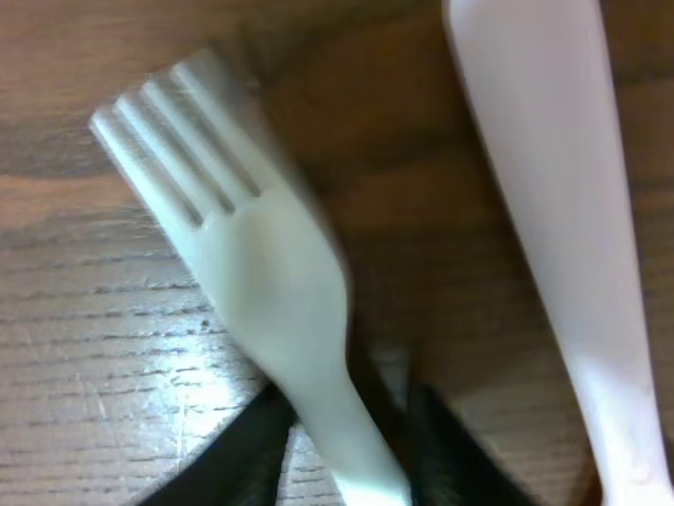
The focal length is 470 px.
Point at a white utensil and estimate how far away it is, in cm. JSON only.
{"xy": [183, 135], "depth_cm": 7.9}
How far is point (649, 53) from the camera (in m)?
0.08
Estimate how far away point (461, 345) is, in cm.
9.3
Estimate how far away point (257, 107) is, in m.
0.08
